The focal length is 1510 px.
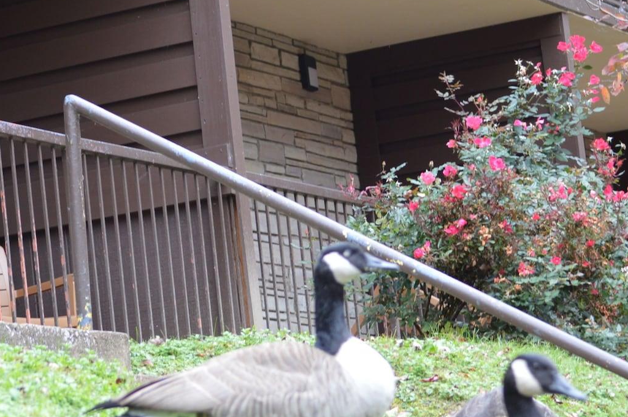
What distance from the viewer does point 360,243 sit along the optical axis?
605 centimetres

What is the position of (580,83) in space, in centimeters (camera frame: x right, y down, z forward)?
(249, -117, 1395)

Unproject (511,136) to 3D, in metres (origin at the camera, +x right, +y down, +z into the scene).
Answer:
(1.39, -0.51, 10.54)

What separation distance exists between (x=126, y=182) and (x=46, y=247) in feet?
4.68

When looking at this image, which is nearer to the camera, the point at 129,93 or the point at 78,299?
the point at 78,299

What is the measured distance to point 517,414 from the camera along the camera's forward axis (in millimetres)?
4363

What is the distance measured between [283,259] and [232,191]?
885mm

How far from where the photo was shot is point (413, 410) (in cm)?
767

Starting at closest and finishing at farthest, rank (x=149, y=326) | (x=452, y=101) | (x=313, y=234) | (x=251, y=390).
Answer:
(x=251, y=390) → (x=149, y=326) → (x=313, y=234) → (x=452, y=101)

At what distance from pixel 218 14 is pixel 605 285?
3.05 meters

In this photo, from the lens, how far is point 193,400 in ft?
15.2

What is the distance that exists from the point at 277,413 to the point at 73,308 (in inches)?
143

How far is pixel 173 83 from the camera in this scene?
959 centimetres

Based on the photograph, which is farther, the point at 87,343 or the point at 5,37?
the point at 5,37

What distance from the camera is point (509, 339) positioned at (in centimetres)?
957

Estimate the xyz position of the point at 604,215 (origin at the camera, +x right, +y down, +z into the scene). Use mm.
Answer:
(1927, 50, 9916)

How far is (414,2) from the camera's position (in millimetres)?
12349

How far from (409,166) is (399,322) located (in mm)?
3789

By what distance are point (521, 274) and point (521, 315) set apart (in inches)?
124

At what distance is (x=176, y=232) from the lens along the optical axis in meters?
9.46

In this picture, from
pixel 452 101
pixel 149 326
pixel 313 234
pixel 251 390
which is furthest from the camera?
pixel 452 101

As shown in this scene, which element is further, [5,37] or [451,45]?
[451,45]

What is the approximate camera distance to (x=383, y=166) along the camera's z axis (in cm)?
1273
